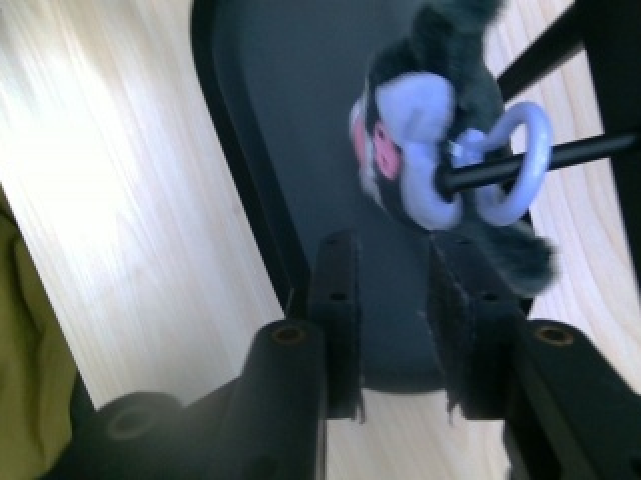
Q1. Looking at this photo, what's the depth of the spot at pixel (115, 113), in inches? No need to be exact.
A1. 12 inches

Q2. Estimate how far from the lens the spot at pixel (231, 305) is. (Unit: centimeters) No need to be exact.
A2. 30 centimeters

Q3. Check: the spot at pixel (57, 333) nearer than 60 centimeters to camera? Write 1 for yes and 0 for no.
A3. 1

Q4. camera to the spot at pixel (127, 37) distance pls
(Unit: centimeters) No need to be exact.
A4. 29 centimeters

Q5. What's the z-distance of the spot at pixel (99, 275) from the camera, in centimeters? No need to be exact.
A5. 31 centimeters

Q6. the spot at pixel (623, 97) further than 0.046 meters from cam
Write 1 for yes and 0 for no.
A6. 1

